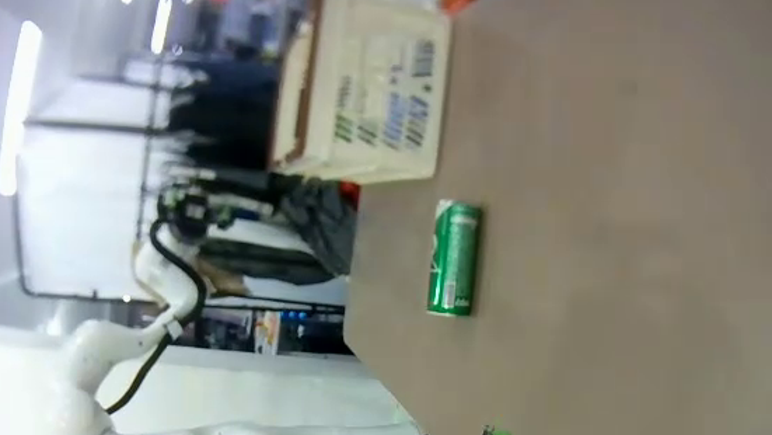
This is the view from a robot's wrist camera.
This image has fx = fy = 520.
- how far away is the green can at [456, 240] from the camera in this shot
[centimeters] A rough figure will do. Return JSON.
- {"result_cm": 58}
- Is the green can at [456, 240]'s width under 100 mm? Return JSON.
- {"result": true}
